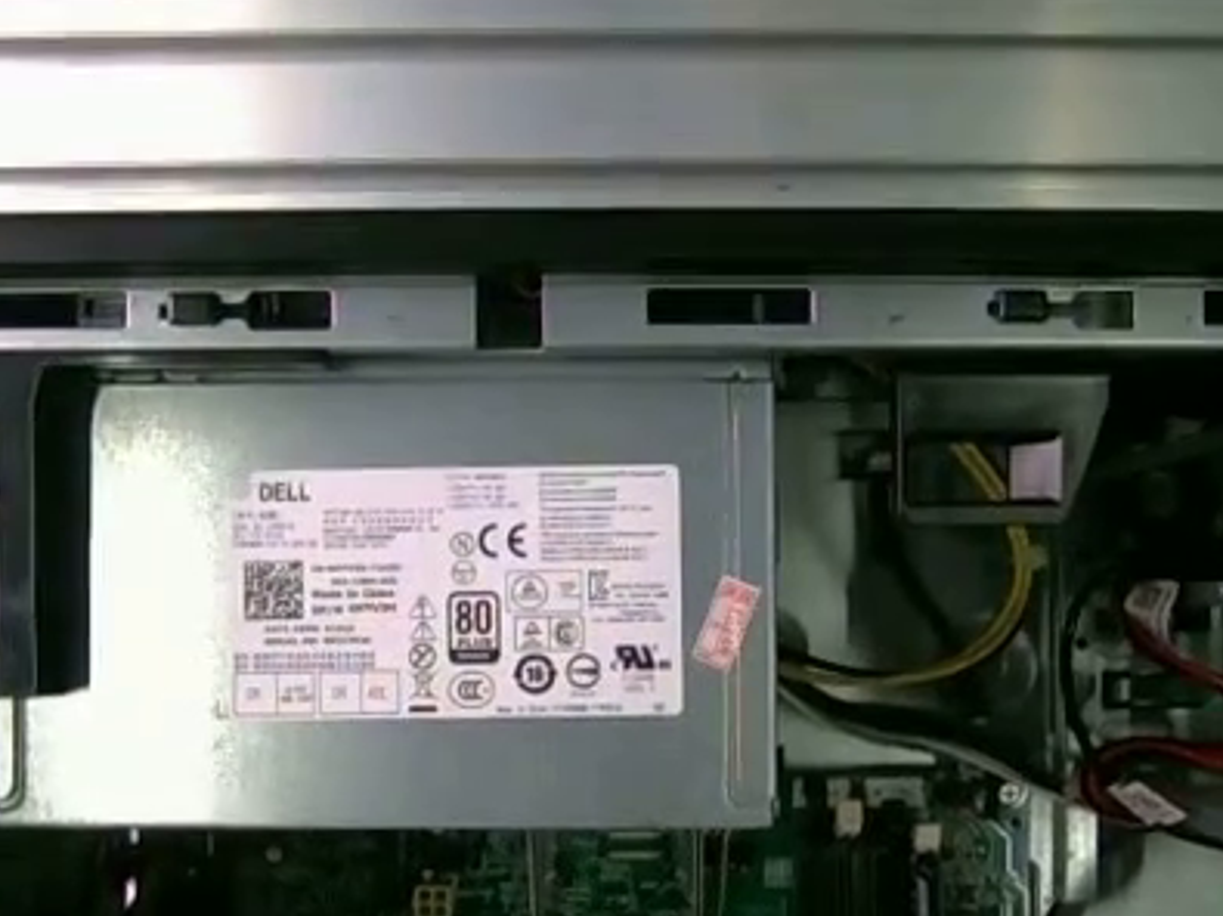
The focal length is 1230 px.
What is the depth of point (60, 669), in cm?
20.5
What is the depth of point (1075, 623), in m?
0.356
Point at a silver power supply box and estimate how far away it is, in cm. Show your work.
Pixel: (462, 595)
Opposite edges: (91, 594), (769, 594)
Size in the image = 769 - 91 = 678 px
Actual size ~ 11.6 cm
Distance from the camera = focal length * actual size / size in the image = 1230 * 11.6 / 678 = 21.0 cm
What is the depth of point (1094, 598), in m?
0.355
